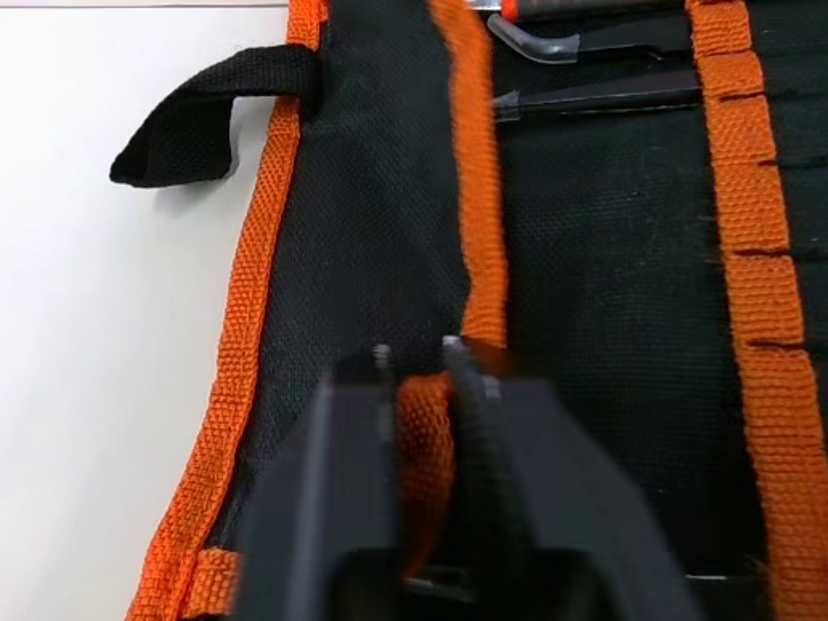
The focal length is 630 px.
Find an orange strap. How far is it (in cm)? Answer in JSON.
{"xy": [815, 602], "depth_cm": 7.6}
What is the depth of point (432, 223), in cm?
11.6
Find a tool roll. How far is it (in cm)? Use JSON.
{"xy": [666, 255], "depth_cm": 10.6}
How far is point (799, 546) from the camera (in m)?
0.079
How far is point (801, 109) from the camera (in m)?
0.110
